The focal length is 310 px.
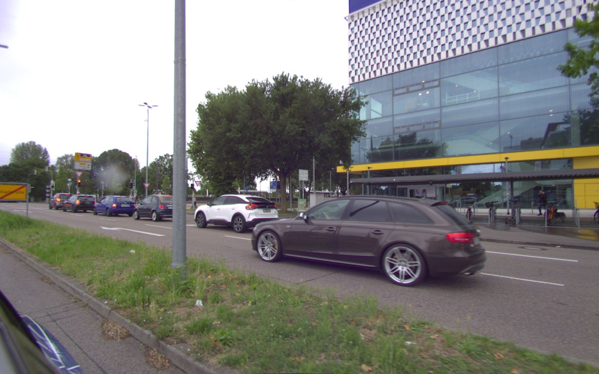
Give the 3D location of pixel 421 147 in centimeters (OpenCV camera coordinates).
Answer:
(1843, -545, 4552)

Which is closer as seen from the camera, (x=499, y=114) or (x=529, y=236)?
(x=529, y=236)

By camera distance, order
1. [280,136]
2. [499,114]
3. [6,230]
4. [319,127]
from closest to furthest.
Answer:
[6,230], [280,136], [319,127], [499,114]

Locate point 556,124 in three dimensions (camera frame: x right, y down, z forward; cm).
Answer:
(2270, -515, 2697)

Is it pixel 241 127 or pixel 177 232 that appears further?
pixel 241 127

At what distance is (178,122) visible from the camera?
14.5ft

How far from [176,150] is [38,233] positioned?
27.9 ft

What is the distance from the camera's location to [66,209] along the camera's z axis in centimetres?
2595

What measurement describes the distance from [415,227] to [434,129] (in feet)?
104

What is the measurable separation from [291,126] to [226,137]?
201 inches

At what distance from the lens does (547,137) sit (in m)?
27.1

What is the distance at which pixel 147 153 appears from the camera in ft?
147

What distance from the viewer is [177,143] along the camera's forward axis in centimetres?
440

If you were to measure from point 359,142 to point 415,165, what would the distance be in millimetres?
13427

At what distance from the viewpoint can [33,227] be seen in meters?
11.0

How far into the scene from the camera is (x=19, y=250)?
735cm

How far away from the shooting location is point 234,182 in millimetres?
44158

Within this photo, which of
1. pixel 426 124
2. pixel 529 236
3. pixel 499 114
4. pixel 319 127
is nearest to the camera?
pixel 529 236

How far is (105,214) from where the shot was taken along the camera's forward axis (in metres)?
21.2

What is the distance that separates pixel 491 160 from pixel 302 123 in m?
19.7

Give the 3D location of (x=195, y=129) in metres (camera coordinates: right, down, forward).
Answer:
(-14.99, -8.29, 46.76)

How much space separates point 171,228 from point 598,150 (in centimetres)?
3219
